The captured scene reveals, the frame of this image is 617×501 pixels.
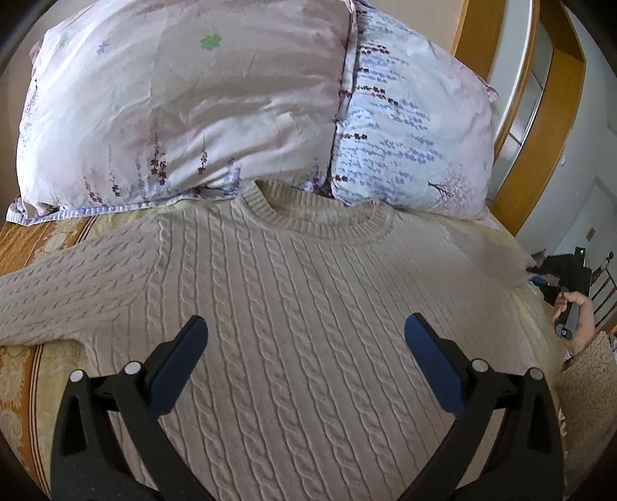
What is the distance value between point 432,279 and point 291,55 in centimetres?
33.0

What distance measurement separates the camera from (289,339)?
179 mm

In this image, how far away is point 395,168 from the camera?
0.321m

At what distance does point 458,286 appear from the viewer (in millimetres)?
264

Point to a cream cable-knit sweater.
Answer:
(301, 308)

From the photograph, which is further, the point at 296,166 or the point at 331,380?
the point at 296,166

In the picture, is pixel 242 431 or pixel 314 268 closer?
pixel 242 431

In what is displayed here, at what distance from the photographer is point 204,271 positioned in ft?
0.669

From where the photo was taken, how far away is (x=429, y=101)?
29.5 centimetres

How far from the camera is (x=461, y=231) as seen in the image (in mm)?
372

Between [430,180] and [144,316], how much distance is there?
0.417 meters

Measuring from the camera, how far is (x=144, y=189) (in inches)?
9.16

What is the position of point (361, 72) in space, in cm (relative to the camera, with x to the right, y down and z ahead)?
(8.4, -27.6, 27.9)

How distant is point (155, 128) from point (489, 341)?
1.517 feet

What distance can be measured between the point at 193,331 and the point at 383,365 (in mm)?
153

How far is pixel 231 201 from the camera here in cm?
27.7

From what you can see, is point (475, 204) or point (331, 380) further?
point (475, 204)

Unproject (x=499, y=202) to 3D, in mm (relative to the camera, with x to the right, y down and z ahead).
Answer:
(1388, -359, 1261)
